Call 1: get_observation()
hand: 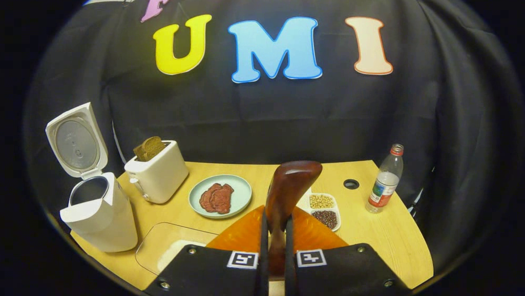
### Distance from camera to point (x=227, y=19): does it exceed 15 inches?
Yes

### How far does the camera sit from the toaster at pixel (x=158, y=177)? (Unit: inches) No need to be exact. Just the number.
18

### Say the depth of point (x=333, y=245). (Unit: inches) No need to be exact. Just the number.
3

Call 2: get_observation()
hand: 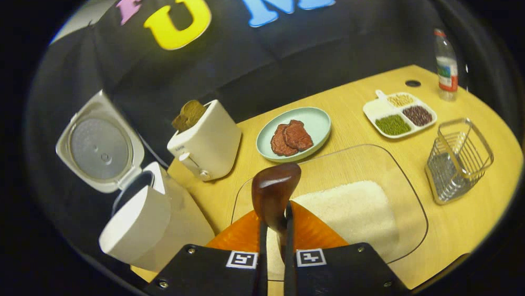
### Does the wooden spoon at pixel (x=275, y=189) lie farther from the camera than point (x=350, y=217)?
No

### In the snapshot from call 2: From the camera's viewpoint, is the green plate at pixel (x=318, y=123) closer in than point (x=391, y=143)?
No

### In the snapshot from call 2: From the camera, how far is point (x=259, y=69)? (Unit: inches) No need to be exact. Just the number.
23

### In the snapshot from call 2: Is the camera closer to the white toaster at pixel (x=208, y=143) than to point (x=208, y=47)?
Yes

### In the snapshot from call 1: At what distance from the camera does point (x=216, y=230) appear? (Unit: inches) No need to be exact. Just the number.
15

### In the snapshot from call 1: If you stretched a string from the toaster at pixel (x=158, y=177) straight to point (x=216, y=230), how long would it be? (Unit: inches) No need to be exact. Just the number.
10

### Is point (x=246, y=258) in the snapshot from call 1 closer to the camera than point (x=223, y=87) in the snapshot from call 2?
Yes

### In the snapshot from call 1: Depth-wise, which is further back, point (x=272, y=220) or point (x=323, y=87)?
point (x=323, y=87)

